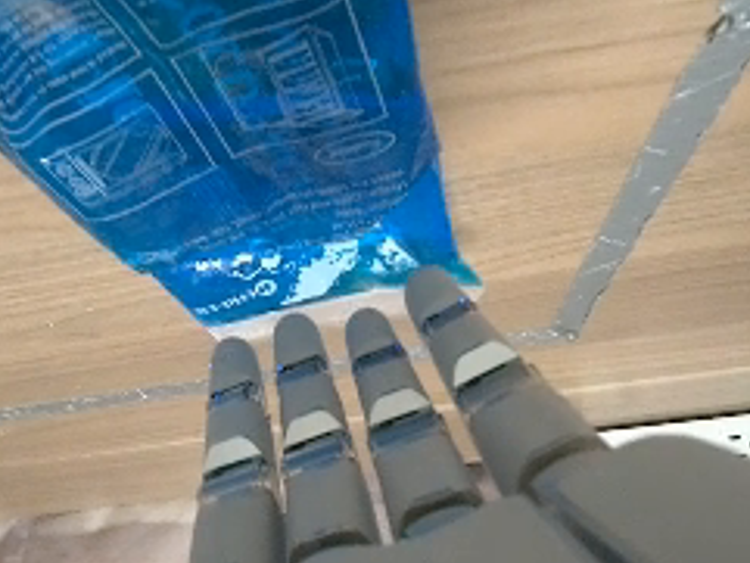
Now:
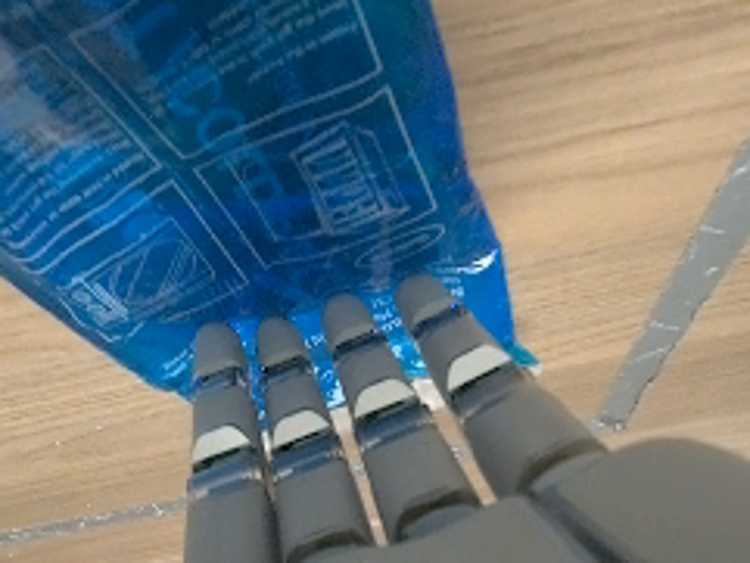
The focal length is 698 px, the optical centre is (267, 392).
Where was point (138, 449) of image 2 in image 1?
[123, 334]
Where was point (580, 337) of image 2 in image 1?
[535, 247]
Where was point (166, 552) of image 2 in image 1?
[149, 438]
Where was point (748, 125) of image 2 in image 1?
[686, 53]
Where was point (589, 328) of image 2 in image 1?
[543, 239]
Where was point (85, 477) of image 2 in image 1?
[74, 359]
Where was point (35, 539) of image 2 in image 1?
[25, 419]
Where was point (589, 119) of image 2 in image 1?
[543, 39]
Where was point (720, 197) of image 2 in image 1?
[662, 119]
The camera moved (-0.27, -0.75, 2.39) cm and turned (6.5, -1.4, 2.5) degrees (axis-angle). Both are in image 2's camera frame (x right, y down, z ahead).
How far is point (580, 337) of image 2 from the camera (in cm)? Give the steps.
Match in image 1: (535, 247)
Lens distortion: small, but non-square pixels can throw off triangulation
Depth by eye ≈ 24.8 cm
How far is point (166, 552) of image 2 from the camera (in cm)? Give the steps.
Match in image 1: (149, 438)
Lens distortion: small, but non-square pixels can throw off triangulation
Depth by eye ≈ 43.4 cm
